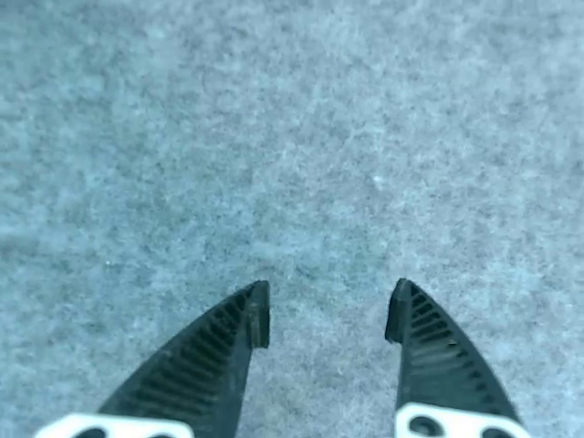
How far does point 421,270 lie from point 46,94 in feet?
0.419

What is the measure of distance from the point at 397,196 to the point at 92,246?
9.6 centimetres

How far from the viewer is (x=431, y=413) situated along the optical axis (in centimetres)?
7.4

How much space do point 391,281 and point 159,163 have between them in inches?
3.20

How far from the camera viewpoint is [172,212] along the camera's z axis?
0.419 feet

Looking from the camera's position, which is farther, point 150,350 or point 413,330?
point 150,350

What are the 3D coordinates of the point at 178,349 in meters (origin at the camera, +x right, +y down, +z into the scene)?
(-0.028, 0.029, 0.092)

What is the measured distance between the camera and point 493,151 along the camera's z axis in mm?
130

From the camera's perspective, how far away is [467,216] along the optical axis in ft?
0.428

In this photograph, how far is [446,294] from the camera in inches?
5.19

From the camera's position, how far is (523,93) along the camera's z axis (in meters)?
0.130

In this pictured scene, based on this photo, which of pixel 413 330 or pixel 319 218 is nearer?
pixel 413 330

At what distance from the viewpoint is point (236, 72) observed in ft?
0.415

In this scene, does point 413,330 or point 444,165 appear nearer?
point 413,330

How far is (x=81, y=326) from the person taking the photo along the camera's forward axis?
0.128 m

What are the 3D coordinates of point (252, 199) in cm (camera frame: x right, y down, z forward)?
(-1.6, -0.6, 12.8)

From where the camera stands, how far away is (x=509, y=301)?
0.435 feet

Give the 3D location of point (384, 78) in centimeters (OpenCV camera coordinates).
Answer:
(2.6, -4.4, 12.8)

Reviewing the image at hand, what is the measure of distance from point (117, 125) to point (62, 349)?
71 mm

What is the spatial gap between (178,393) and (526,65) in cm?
13.4
